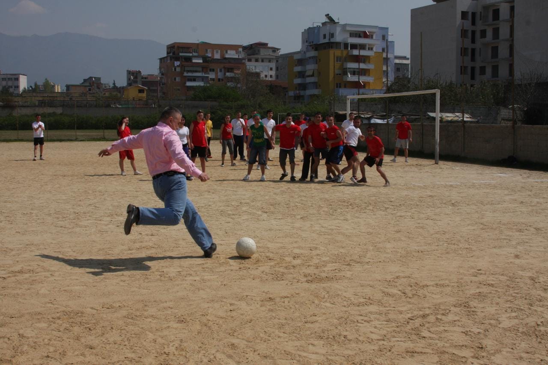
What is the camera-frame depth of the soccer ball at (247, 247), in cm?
702.3
